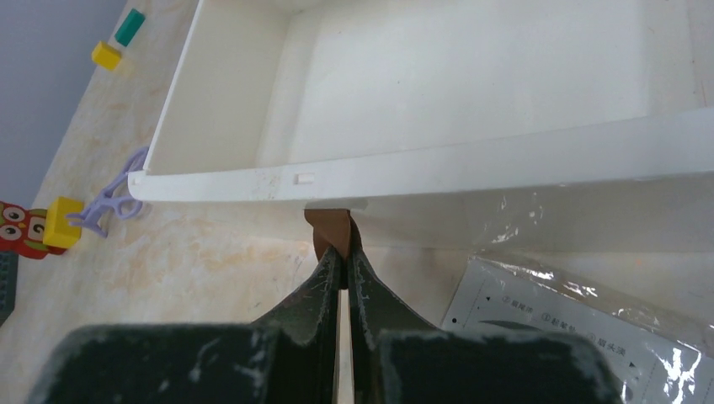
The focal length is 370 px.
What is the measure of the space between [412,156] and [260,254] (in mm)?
155

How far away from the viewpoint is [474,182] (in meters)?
0.10

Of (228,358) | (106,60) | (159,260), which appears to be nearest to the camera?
(228,358)

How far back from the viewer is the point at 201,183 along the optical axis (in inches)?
6.37

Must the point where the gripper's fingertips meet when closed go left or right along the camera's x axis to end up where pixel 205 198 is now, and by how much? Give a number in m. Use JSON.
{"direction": "left", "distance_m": 0.062}

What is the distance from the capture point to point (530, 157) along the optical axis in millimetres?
91

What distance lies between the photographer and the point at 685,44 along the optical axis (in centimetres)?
14.2

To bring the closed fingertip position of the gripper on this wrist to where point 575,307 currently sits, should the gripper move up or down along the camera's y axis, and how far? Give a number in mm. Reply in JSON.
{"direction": "down", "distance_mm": 18}

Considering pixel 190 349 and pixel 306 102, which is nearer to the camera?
pixel 190 349

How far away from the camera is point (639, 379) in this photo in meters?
0.12

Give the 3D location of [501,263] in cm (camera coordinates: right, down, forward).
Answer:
(6.1, 2.5, 15.3)

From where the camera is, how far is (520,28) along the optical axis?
0.18 meters

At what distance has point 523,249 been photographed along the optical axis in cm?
14.6

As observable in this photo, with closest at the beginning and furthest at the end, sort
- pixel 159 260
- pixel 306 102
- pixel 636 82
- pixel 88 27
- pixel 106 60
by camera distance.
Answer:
pixel 636 82 → pixel 306 102 → pixel 159 260 → pixel 106 60 → pixel 88 27

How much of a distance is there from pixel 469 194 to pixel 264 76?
0.21 m

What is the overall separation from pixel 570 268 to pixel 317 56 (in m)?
0.21

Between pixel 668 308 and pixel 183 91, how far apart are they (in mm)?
252

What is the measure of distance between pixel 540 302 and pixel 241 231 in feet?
0.62

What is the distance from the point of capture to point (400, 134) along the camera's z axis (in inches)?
8.00

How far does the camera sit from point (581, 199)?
0.09 meters

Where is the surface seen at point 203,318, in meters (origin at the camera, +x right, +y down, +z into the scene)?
(-0.105, 0.078, 0.247)

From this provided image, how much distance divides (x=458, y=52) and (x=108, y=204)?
0.34 metres

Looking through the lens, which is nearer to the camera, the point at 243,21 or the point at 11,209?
the point at 243,21

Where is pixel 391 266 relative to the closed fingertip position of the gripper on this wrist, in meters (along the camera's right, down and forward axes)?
(0.021, 0.010, 0.033)

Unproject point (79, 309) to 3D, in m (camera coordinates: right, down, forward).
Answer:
(-0.268, 0.101, 0.347)

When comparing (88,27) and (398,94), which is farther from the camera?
(88,27)

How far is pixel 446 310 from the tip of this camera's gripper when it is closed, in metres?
0.05
